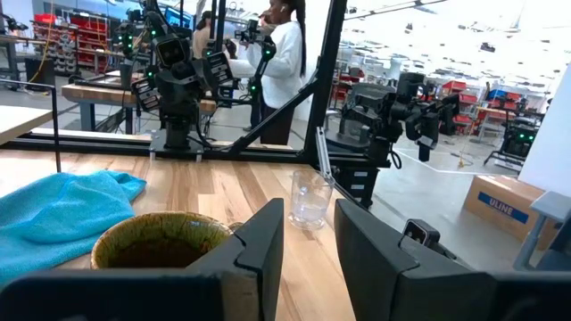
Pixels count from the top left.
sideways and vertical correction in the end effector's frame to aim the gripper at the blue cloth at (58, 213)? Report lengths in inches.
left 12.3 in, down 5.3 in

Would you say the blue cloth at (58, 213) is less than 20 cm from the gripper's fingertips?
no

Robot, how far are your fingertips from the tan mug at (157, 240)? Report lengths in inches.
~7.9 in

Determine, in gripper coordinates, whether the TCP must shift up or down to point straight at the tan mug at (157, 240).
down

